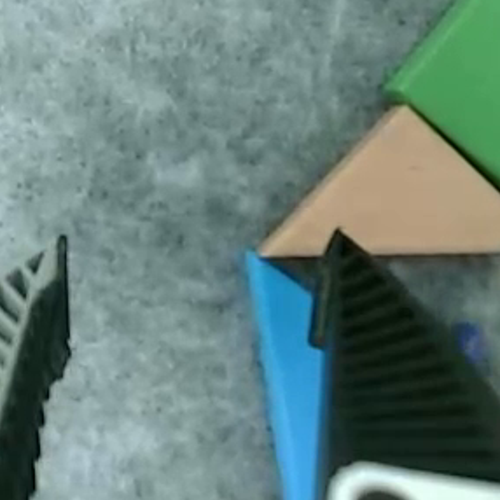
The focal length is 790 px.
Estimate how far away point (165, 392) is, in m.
0.139
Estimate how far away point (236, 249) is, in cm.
13.7
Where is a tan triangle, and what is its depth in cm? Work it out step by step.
Location: (406, 203)
Endpoints: (401, 107), (404, 254)
Size in the image = sqrt((404 - 401)^2 + (254 - 107)^2) = 147 px
Physical size ≈ 2.4 cm
Distance = focal length * physical size / size in the image = 790 * 2.4 / 147 = 12.9 cm
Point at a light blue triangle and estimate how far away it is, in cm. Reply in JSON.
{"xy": [285, 399], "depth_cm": 13.2}
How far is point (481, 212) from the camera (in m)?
0.127
